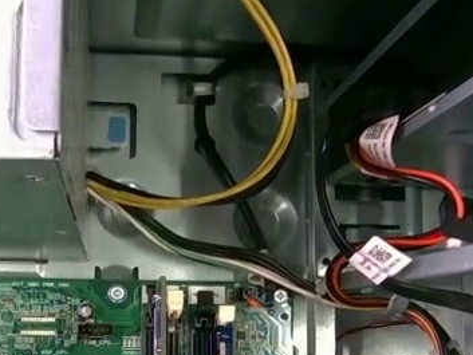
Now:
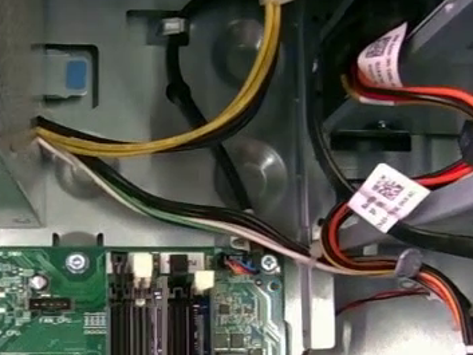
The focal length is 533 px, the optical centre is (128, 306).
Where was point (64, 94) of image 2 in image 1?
[106, 145]
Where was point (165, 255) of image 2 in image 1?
[192, 288]
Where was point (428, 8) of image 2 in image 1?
[415, 105]
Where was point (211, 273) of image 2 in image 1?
[232, 308]
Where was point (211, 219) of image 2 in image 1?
[231, 258]
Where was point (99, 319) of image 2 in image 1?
[135, 342]
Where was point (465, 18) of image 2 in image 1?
[444, 117]
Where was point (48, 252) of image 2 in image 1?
[93, 284]
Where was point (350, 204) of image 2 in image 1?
[350, 260]
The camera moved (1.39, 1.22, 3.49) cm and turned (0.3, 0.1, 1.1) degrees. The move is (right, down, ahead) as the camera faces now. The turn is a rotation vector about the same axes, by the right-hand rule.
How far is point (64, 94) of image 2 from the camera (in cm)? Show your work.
Same point in image 1: (106, 145)
Lens distortion: small
Corrected for the turn = (106, 145) rotated by (-0.3, -0.1, -1.1) degrees = (102, 148)
Shift in y = 148 - 94 = 54 px
Pixels from centre = 148 - 306 = -158 px
Depth = (focal length · move down - pixels from centre · move ahead) / shift = (533 · 1.22 - (-158) · 3.49) / 54 = (650.26 - (-551.42)) / 54 = 1201.68 / 54 = 22.3 cm
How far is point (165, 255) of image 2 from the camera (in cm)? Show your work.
Same point in image 1: (192, 288)
Lens distortion: small
Corrected for the turn = (192, 288) rotated by (-0.3, -0.1, -1.1) degrees = (191, 290)
Shift in y = 290 - 255 = 35 px
Pixels from centre = 290 - 306 = -16 px
Depth = (focal length · move down - pixels from centre · move ahead) / shift = (533 · 1.22 - (-16) · 3.49) / 35 = (650.26 - (-55.84)) / 35 = 706.1 / 35 = 20.2 cm
